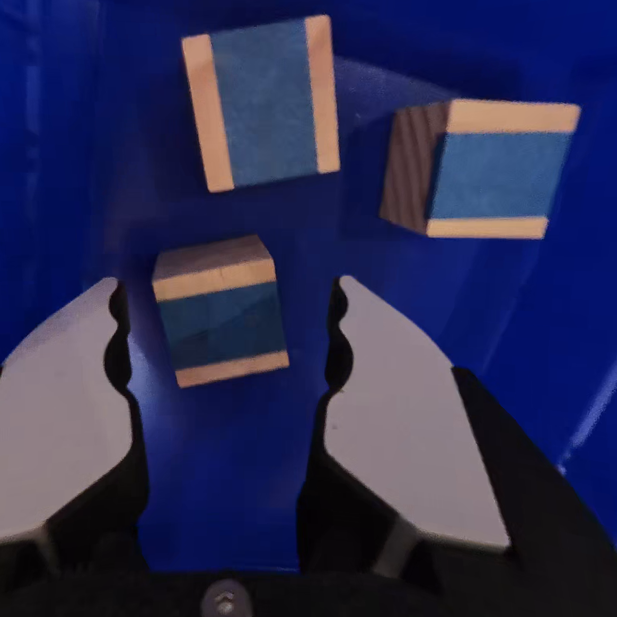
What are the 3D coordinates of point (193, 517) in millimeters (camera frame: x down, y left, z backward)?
(108, 62, -212)

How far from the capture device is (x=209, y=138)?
11.5 centimetres

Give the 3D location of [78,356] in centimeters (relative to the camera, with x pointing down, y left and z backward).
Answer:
(1.0, 5.0, -8.4)

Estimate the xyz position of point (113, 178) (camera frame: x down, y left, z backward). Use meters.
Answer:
(-0.047, 0.072, -0.144)

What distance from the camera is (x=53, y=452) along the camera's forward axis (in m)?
0.06

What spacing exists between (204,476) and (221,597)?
16.7 cm

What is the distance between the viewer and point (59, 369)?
8.0 centimetres

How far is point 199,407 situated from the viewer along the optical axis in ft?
0.62

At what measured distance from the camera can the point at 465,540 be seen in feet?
0.21

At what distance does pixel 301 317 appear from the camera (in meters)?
0.18

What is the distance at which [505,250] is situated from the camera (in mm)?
198

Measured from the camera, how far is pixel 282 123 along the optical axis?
0.12 m

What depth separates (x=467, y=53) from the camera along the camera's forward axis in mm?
164
